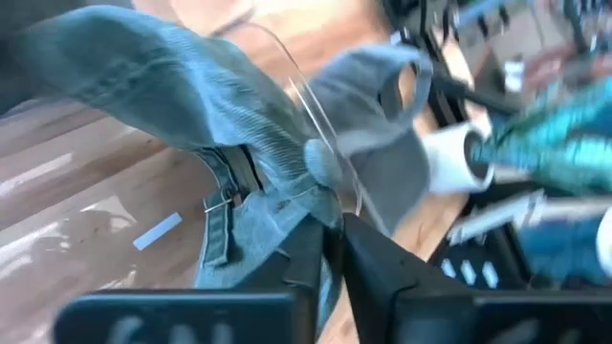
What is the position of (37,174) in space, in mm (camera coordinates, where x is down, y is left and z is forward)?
(0, 191, 217)

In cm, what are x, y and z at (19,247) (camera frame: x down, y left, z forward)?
(4.9, 19.4, 20.6)

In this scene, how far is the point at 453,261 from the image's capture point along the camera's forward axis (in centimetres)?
64.4

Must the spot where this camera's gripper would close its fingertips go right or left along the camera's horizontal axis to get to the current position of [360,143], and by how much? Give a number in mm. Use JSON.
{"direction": "right", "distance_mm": 44}

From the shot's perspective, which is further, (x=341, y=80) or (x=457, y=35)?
(x=457, y=35)

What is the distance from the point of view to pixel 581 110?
36.1cm

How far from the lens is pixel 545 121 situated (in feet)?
1.229

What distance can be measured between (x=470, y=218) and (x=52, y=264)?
0.547 metres

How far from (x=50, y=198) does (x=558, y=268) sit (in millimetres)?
1169

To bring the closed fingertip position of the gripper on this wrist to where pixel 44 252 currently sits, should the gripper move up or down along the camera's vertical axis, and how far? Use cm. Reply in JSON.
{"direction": "down", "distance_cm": 3.6}

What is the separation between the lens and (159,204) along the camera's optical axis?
26.1 centimetres

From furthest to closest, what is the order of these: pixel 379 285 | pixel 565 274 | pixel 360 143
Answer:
pixel 565 274, pixel 360 143, pixel 379 285

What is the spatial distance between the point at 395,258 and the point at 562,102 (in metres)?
0.434

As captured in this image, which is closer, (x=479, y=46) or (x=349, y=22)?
(x=349, y=22)

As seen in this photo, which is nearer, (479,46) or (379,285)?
(379,285)

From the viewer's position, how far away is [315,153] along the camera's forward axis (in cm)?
10.3

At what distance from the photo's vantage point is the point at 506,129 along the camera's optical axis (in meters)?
0.400

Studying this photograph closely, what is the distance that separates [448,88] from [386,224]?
0.257 metres

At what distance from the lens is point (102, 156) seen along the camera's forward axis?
24.1cm

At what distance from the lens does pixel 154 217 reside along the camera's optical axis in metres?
0.257

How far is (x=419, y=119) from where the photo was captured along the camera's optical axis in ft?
1.652

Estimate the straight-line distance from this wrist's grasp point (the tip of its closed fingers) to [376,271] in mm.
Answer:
42

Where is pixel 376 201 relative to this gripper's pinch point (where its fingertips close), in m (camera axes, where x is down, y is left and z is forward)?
(0.014, -0.074, 0.275)

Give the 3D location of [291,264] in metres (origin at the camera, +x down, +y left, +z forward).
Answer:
(0.020, 0.004, 0.068)

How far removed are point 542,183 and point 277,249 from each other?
534 millimetres

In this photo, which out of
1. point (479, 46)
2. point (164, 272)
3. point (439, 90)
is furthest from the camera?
point (479, 46)

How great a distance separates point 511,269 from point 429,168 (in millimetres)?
327
